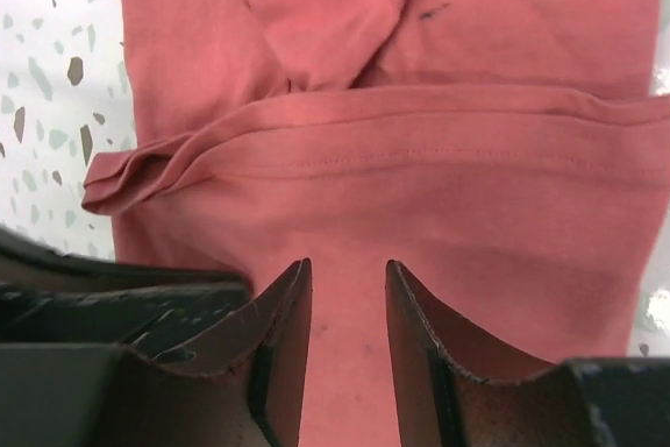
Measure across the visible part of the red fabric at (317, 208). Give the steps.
Actual span ≈ 23.5 cm
Opposite edges: (88, 208), (665, 208)
Apparent span = 665 - 88 = 577 px
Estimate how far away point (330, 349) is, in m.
0.211
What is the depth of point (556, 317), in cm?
16.8
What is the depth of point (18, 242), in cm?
18.0
